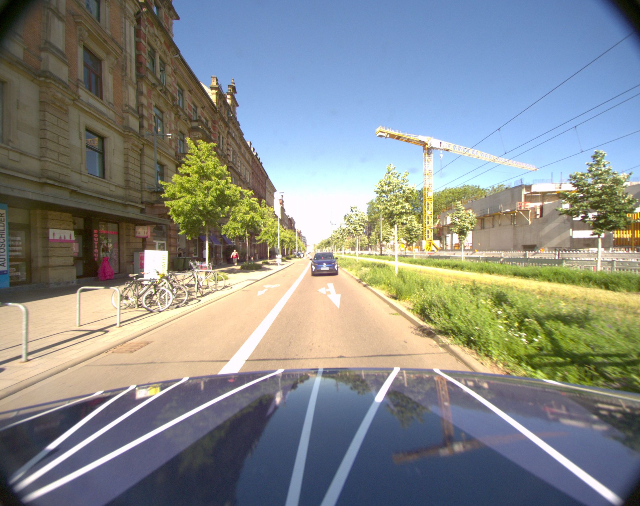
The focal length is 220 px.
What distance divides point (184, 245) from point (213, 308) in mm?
15000

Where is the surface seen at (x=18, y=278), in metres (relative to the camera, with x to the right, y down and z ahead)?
(-11.44, 0.86, 8.51)

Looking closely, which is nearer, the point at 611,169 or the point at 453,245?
the point at 611,169

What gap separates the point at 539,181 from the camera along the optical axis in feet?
108

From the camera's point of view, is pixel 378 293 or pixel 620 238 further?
pixel 620 238

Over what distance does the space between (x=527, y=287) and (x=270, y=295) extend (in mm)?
10970

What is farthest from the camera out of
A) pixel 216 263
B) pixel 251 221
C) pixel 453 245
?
pixel 453 245

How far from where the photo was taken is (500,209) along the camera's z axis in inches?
1446

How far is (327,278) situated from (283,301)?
623 centimetres

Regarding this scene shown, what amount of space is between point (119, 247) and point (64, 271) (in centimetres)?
346

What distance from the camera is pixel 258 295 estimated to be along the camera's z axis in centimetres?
936

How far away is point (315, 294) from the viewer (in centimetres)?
904

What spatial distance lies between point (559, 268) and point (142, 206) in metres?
23.9

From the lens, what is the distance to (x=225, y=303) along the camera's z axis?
26.0ft

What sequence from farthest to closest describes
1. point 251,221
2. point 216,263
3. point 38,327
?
1. point 216,263
2. point 251,221
3. point 38,327

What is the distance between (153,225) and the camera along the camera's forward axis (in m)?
13.2

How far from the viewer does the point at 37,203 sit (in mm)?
7240

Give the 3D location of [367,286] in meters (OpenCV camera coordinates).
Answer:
(1.92, 1.29, 9.33)

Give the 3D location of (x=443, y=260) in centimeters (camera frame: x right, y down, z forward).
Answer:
(1400, 52, 2582)

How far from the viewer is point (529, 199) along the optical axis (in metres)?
32.7

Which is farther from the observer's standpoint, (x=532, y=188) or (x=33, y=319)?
(x=532, y=188)

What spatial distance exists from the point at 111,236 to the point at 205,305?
9.94 metres

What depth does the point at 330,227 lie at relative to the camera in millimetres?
46507
